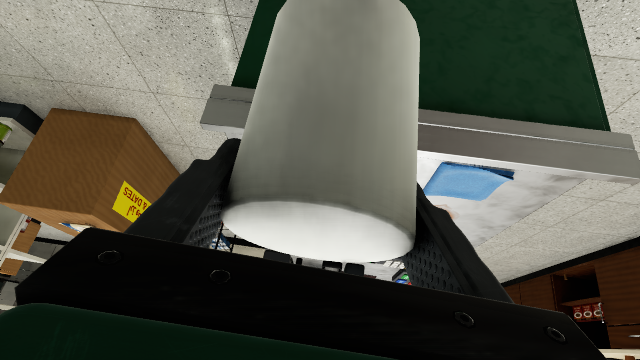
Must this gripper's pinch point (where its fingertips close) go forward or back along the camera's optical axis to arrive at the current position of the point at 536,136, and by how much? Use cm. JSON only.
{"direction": "forward", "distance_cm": 33.7}

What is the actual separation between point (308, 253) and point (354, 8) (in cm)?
11.3

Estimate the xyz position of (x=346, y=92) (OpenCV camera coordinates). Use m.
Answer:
(0.010, -0.032, 0.126)

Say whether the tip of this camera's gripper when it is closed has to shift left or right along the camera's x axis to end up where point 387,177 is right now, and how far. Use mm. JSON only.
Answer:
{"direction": "right", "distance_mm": 24}

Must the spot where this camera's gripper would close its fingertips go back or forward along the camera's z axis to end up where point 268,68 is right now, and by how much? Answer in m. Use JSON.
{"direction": "back", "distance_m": 0.038}

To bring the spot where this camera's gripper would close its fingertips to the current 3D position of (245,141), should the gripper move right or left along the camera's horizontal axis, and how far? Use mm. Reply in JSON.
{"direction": "left", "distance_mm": 29}

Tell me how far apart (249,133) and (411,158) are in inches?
2.53

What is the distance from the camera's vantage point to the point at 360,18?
0.471 feet

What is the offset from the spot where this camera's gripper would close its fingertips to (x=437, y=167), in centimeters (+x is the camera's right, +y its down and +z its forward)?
(22.1, -2.2, 45.6)

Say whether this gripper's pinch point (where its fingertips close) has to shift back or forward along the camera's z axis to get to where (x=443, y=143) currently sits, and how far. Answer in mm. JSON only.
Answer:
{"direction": "forward", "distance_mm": 329}

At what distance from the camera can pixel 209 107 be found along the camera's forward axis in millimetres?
540

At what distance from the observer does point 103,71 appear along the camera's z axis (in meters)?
1.910

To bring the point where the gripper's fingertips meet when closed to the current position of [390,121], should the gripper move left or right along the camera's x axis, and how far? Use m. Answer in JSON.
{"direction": "right", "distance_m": 0.027}

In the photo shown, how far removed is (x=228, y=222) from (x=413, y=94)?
95mm

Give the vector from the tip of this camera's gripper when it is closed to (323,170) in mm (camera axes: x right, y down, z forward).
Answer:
(2, -2, -74)

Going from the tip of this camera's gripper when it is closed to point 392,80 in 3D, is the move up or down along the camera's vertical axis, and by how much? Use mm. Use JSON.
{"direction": "up", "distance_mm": 38}

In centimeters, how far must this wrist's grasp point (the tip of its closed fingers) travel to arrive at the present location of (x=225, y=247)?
333.3

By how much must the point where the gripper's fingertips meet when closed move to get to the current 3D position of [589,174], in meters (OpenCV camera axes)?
(0.394, -0.007, 0.315)

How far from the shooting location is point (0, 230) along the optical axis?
7.864ft

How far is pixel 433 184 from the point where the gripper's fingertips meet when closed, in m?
0.550
